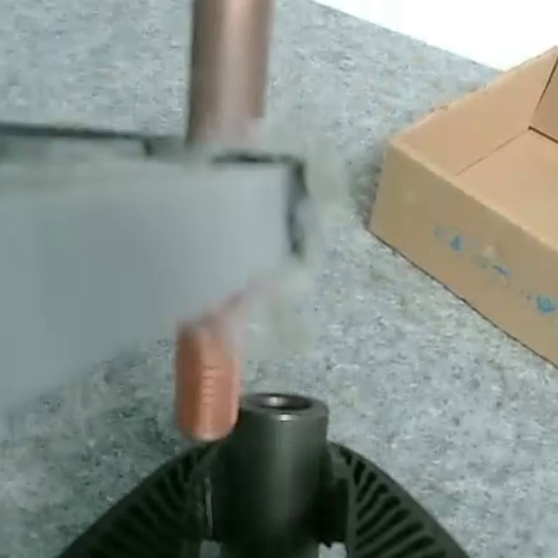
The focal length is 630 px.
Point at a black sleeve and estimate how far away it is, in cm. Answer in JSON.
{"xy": [266, 494], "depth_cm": 11.3}
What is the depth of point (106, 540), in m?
0.093
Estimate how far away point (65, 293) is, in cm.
5.4
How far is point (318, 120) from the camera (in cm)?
36.2
